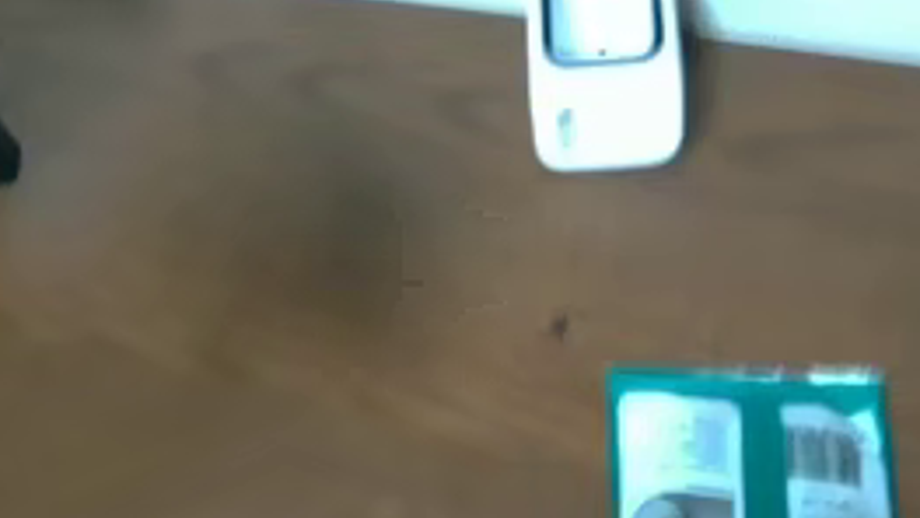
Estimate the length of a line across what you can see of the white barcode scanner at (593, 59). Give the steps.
True span ≈ 8.8 cm
Endpoints: (529, 59), (680, 59)
Span in the image = 680 − 529 = 151 px
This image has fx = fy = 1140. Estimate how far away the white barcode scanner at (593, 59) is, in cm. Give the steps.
Distance = focal length × true span / span in the image = 1140 × 8.8 / 151 = 66.4 cm
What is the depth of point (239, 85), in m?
0.801
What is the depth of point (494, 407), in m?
0.600
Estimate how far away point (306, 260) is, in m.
0.685
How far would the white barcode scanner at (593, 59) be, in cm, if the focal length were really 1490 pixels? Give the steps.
Distance = focal length × true span / span in the image = 1490 × 8.8 / 151 = 86.8 cm
